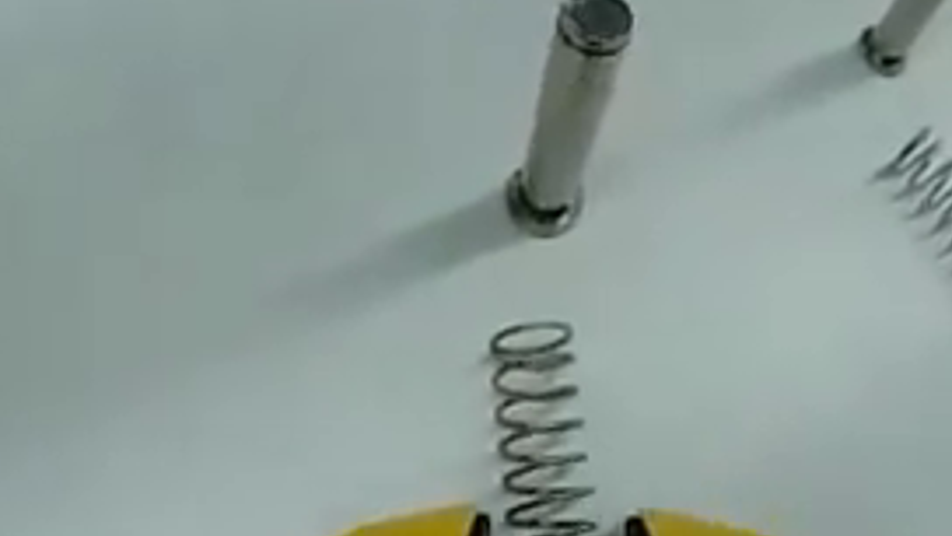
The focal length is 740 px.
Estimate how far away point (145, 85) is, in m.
0.16
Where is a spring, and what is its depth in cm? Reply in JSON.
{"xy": [540, 457], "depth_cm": 13.0}
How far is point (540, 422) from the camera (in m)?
0.13
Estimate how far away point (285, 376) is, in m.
0.13
